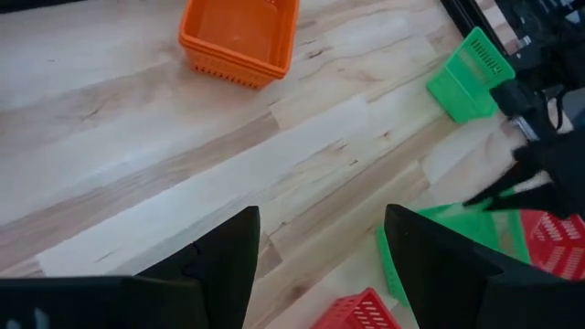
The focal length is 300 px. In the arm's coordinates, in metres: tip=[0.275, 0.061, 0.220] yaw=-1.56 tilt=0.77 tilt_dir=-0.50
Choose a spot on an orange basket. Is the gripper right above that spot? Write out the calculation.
Orange basket: pixel (236, 32)
Spot straight below the gripper: (212, 245)
Offset right in the image ~ 0.006 m
Offset up in the image ~ 0.259 m
Image right, in the arm's axes = (cos(yaw), sin(yaw)) = (cos(-1.56), sin(-1.56)) = (0.011, -1.000)
Image up, in the arm's axes = (-sin(yaw), cos(yaw)) = (1.000, 0.011)
Move = offset right * image right + offset up * image up = 0.006 * (0.011, -1.000) + 0.259 * (1.000, 0.011) = (0.259, -0.003) m
Goal = tip + move = (0.275, 0.061) + (0.259, -0.003) = (0.534, 0.058) m
Distance to move = sqrt(0.259**2 + (-0.003)**2) = 0.259 m
Lined up (within 0.02 m)? 0.259 >= 0.02, so no
